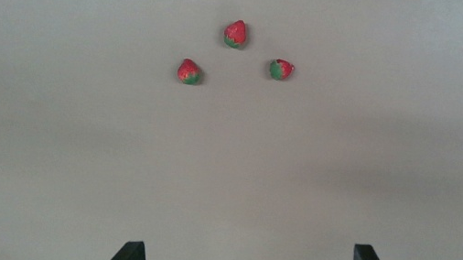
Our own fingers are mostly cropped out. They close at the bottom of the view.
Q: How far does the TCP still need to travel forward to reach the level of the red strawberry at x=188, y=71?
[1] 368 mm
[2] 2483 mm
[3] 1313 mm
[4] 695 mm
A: [1]
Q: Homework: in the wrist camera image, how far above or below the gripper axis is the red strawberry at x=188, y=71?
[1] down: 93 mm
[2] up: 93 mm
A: [2]
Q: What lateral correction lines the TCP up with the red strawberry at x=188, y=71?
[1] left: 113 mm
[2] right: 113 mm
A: [1]
